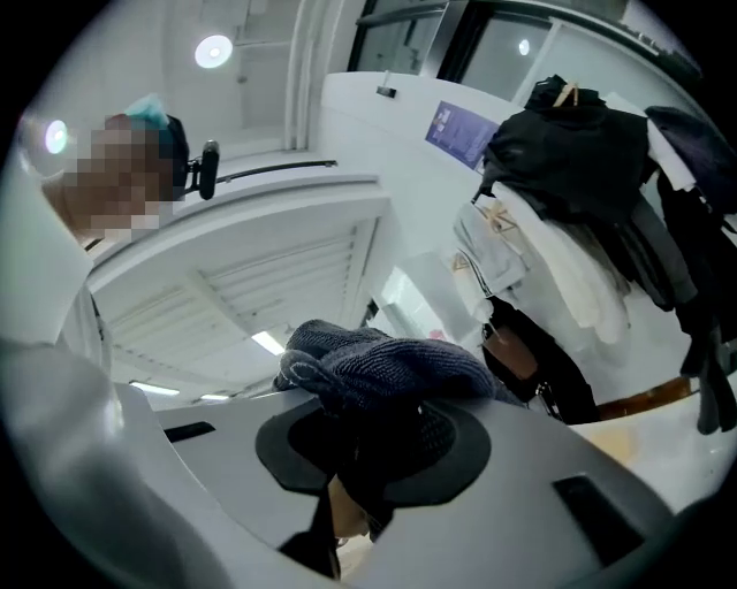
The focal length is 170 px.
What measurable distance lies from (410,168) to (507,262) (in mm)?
1077

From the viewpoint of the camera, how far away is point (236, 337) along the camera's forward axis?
2.323 meters

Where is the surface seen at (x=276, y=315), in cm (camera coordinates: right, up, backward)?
(-162.0, -38.2, -257.6)

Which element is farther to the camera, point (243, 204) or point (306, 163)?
point (306, 163)

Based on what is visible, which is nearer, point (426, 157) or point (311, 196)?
point (426, 157)

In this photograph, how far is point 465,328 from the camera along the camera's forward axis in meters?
1.017

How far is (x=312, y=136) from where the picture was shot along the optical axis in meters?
2.400

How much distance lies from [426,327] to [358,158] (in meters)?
1.944

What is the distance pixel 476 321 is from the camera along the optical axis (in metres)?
1.065

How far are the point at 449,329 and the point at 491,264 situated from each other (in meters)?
0.481

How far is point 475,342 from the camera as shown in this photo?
897 mm

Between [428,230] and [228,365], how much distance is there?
4174 mm

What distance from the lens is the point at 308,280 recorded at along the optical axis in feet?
7.756

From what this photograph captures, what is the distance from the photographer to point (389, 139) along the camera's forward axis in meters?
1.224

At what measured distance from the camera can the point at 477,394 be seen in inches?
3.03

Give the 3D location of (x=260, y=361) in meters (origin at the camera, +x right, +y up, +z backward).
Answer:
(-2.602, -1.564, -3.317)

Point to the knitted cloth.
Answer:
[386, 371]
